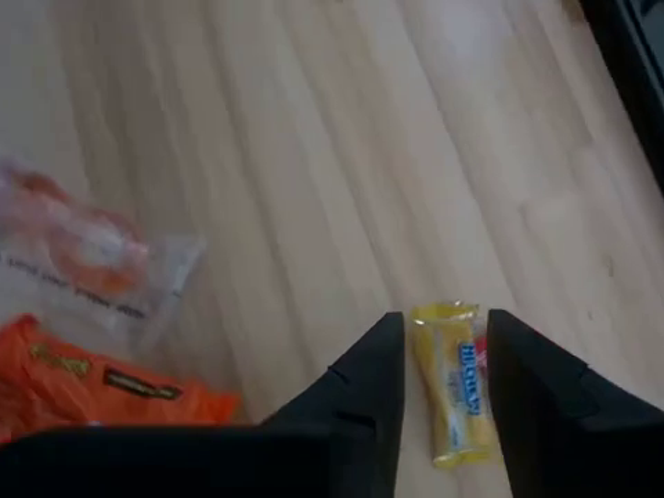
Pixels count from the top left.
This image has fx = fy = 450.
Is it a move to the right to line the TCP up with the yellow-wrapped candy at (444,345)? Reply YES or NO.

YES

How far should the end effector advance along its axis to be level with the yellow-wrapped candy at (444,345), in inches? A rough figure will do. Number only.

2

